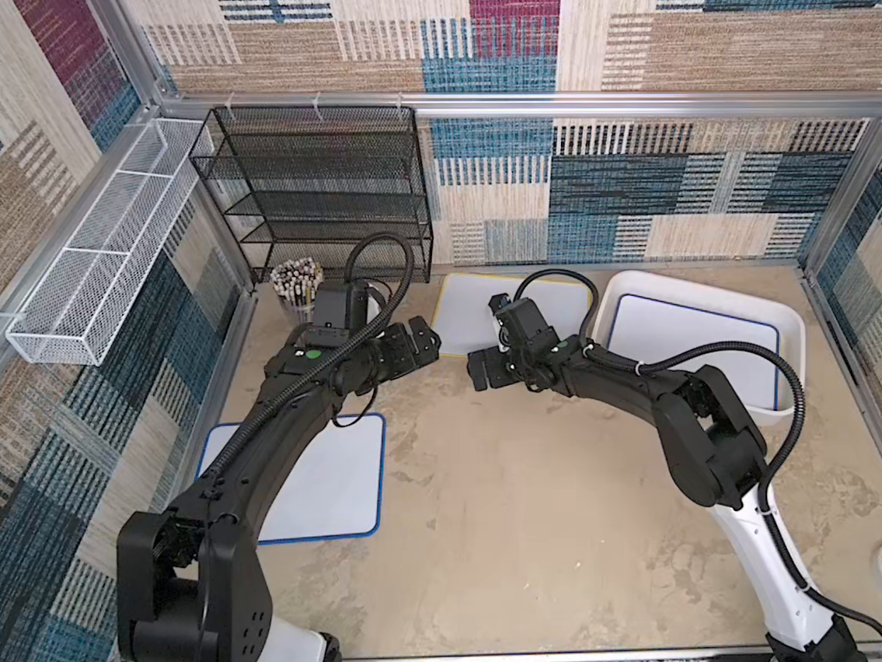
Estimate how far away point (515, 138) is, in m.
1.045
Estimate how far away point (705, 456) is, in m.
0.615
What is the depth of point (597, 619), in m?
0.810
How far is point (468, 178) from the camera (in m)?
1.109
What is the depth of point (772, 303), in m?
1.071
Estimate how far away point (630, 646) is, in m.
0.795
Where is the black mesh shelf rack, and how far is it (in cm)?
(339, 187), 110.8 cm
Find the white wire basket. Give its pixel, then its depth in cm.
(75, 313), 71.4 cm
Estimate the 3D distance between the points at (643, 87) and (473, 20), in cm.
29.7
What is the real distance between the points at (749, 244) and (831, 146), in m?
0.250
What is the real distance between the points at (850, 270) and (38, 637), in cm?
139.6
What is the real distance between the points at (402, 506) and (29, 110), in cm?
71.5
